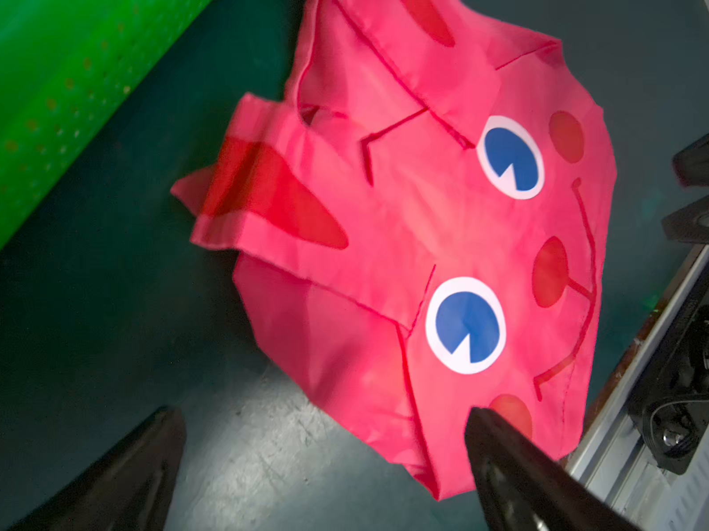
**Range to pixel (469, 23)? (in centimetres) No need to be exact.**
18

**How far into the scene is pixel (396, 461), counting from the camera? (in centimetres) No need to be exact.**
15

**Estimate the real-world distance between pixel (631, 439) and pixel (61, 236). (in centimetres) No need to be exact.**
38

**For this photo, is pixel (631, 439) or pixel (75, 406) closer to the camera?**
pixel (75, 406)

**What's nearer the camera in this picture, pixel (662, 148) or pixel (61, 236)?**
pixel (61, 236)

